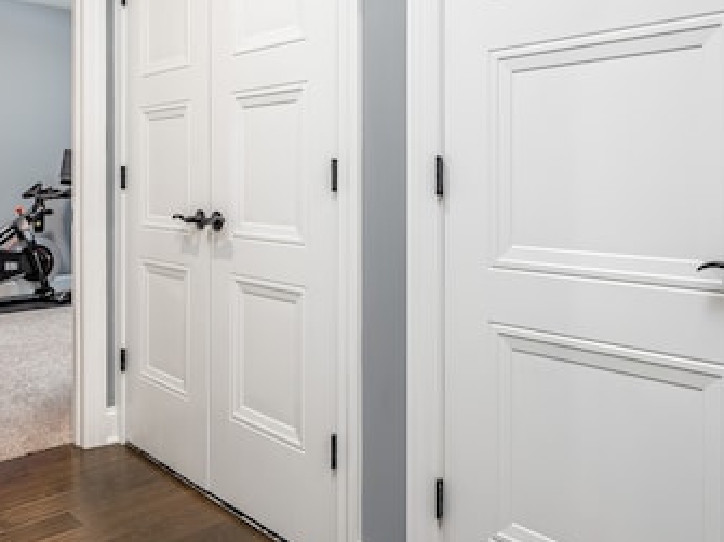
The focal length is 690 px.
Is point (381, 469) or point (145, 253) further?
point (145, 253)

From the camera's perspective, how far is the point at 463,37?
1554mm

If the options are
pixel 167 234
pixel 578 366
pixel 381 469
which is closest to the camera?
pixel 578 366

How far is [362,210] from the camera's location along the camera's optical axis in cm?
181

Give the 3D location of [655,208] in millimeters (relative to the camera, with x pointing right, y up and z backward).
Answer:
(532, 121, -1328)

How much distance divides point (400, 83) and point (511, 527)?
104 cm

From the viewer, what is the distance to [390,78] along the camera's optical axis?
5.61ft

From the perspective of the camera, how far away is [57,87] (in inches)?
241

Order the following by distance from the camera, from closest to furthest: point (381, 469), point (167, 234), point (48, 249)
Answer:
1. point (381, 469)
2. point (167, 234)
3. point (48, 249)

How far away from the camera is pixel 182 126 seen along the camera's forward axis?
2.38 meters

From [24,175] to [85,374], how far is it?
4101 mm

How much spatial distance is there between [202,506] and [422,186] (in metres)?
1.38

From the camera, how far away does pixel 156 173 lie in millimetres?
2524

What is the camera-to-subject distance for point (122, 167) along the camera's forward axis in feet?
8.80

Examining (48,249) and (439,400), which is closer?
(439,400)

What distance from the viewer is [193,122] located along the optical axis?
232cm

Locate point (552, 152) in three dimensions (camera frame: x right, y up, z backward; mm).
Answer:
(384, 248, -1449)

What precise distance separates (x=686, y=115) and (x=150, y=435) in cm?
219

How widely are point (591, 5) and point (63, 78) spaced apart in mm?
5945

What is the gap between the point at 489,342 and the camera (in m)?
1.60

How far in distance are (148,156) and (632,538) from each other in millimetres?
1975

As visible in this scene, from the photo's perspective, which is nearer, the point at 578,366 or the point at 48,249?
the point at 578,366

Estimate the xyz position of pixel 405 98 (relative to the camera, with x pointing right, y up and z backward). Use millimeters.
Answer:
(103, 427, -1683)
